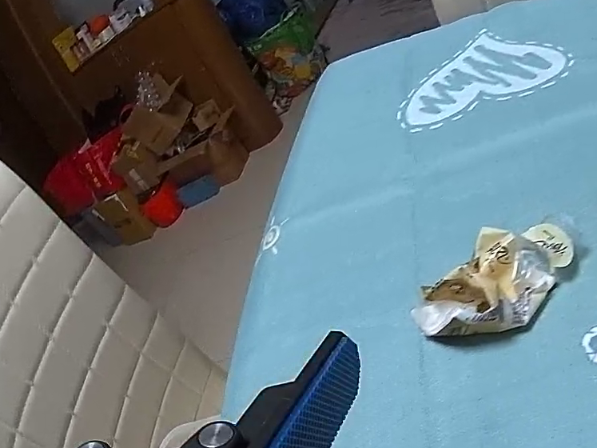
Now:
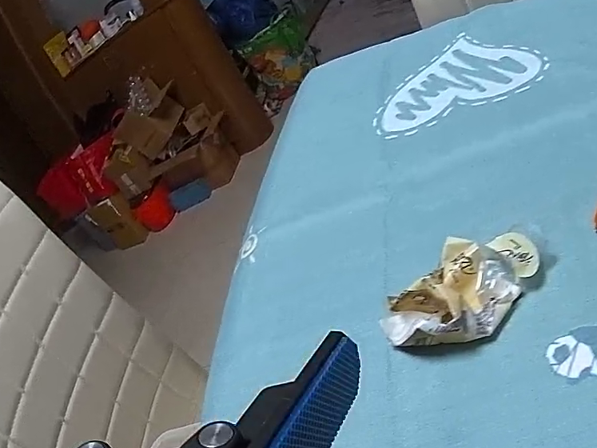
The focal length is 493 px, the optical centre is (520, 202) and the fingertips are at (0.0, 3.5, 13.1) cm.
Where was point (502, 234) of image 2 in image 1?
[535, 225]
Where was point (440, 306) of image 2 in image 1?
[476, 295]
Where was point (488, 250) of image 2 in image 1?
[523, 240]
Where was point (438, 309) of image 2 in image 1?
[474, 298]
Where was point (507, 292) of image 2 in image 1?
[542, 282]
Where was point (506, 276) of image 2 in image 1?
[541, 266]
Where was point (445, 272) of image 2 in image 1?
[481, 261]
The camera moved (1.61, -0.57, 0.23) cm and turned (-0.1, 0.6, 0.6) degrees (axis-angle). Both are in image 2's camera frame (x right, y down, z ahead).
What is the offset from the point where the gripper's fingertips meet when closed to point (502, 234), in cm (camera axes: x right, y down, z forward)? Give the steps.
In image 1: (535, 225)
Lens distortion: small
Corrected for the turn = (535, 225) rotated by (0.1, -0.6, -0.6) degrees = (530, 224)
Shift in x = 530 - 502 = 28 px
Pixels from centre = 530 - 520 = 10 px
Depth = (focal length × move right - pixels from centre × move ahead) / shift = (493 × 1.61 - 10 × 0.23) / 28 = (793.73 - 2.3) / 28 = 791.43 / 28 = 28.3 cm
Right of the camera = (x - centre x) × depth / focal length = (502 - 520) × 28.3 / 493 = -1.0 cm
Down from the camera = (y - centre y) × depth / focal length = (234 - 202) × 28.3 / 493 = 1.8 cm
Offset = (right, down, depth) - fingertips = (-1.0, 1.8, 28.3) - (0.0, 3.5, 13.1) = (-1.0, -1.7, 15.2) cm
Would closing now pinch that exact spot? no
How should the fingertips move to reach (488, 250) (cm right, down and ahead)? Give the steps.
In image 1: (523, 240)
Lens distortion: small
Corrected for the turn = (523, 240) rotated by (0.1, -0.6, -0.6) degrees = (518, 239)
Shift in x = 518 - 488 = 30 px
Pixels from centre = 518 - 520 = -2 px
Depth = (focal length × move right - pixels from centre × move ahead) / shift = (493 × 1.61 - (-2) × 0.23) / 30 = (793.73 - (-0.46)) / 30 = 794.19 / 30 = 26.5 cm
Right of the camera = (x - centre x) × depth / focal length = (488 - 520) × 26.5 / 493 = -1.7 cm
Down from the camera = (y - centre y) × depth / focal length = (250 - 202) × 26.5 / 493 = 2.6 cm
Offset = (right, down, depth) - fingertips = (-1.7, 2.6, 26.5) - (0.0, 3.5, 13.1) = (-1.7, -0.9, 13.4) cm
Would closing now pinch that exact spot? no
